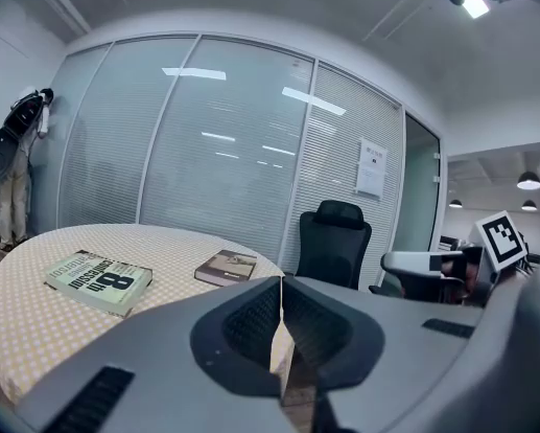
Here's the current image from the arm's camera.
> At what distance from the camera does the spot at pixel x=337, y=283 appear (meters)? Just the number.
0.993
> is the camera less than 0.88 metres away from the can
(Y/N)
Not in view.
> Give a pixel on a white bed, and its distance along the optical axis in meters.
Not in view.
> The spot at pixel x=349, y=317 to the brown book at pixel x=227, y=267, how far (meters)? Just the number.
0.524
